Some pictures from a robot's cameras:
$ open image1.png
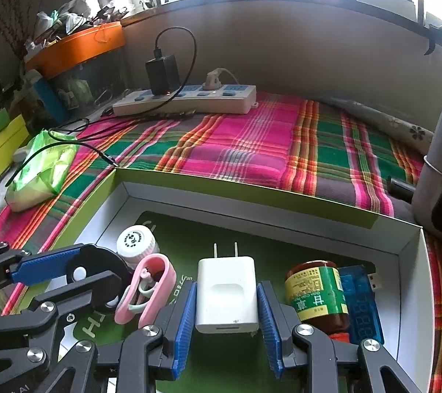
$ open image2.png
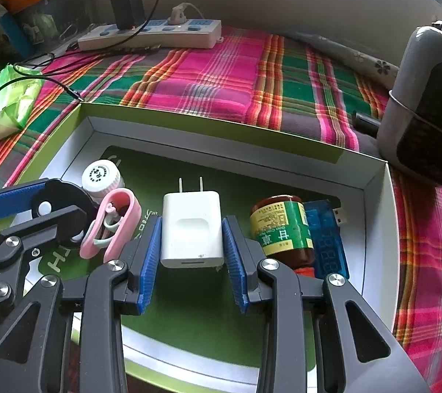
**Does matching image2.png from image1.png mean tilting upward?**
No.

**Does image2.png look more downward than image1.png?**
Yes.

